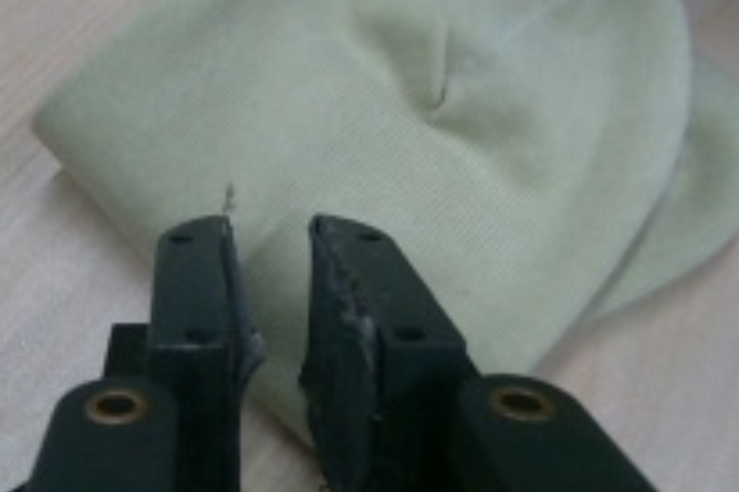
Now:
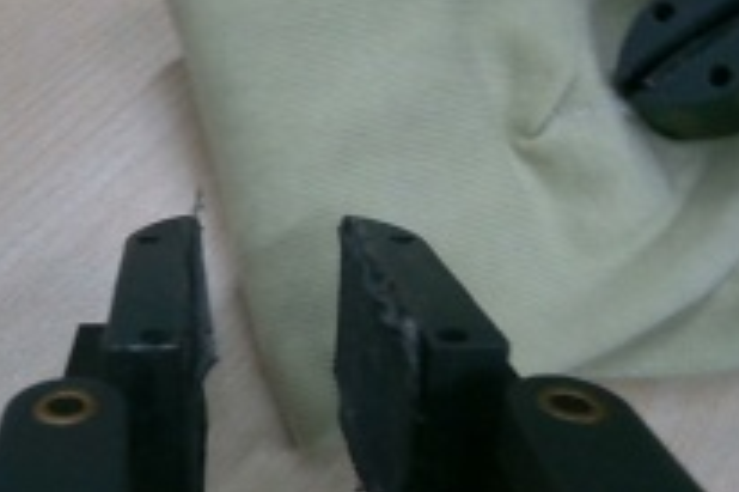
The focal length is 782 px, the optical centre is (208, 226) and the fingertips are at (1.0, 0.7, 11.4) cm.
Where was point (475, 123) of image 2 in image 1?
[383, 121]
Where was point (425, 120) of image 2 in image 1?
[338, 140]
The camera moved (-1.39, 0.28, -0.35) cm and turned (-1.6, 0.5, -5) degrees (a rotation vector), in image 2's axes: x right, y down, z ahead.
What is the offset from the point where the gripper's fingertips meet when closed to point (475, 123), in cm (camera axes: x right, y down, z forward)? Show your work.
Same point in image 1: (383, 121)
Lens distortion: small
With the camera's turn undone = (383, 121) rotated by (1.6, -0.5, 5) degrees = (386, 114)
Parallax in x = 386 − 475 = -89 px
Pixels from centre = 386 − 208 = 178 px
Depth = (focal length × move right − pixels from centre × move ahead) ÷ parallax = (782 × (-1.39) − 178 × (-0.35)) ÷ (-89) = (-1086.98 − (-62.3)) ÷ (-89) = -1024.68 ÷ (-89) = 11.5 cm
Right of the camera = (x − centre x) × depth ÷ focal length = (475 − 208) × 11.5 ÷ 782 = 3.9 cm
Down from the camera = (y − centre y) × depth ÷ focal length = (123 − 226) × 11.5 ÷ 782 = -1.5 cm
Offset = (right, down, depth) − fingertips = (3.9, -1.5, 11.5) − (1.0, 0.7, 11.4) = (2.9, -2.2, 0.1) cm
Between the fingers? no
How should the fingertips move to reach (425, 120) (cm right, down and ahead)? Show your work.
Same point in image 1: (338, 140)
Lens distortion: small
With the camera's turn undone = (338, 140) rotated by (1.6, -0.5, 5) degrees = (339, 129)
Parallax in x = 339 − 425 = -86 px
Pixels from centre = 339 − 208 = 131 px
Depth = (focal length × move right − pixels from centre × move ahead) ÷ parallax = (782 × (-1.39) − 131 × (-0.35)) ÷ (-86) = (-1086.98 − (-45.85)) ÷ (-86) = -1041.13 ÷ (-86) = 12.1 cm
Right of the camera = (x − centre x) × depth ÷ focal length = (425 − 208) × 12.1 ÷ 782 = 3.4 cm
Down from the camera = (y − centre y) × depth ÷ focal length = (120 − 226) × 12.1 ÷ 782 = -1.6 cm
Offset = (right, down, depth) − fingertips = (3.4, -1.6, 12.1) − (1.0, 0.7, 11.4) = (2.4, -2.3, 0.7) cm
Between the fingers? no
